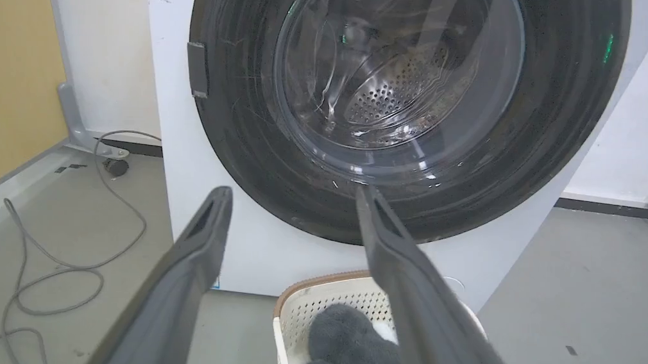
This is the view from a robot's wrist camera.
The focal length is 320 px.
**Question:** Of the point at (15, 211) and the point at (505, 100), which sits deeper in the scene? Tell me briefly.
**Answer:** The point at (15, 211), by depth.

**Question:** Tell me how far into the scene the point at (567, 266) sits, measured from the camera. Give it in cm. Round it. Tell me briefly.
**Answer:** 90 centimetres or so.

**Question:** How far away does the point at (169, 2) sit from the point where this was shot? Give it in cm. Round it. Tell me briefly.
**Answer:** Close to 34 centimetres.

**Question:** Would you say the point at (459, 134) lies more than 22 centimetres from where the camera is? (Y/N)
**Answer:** Y.

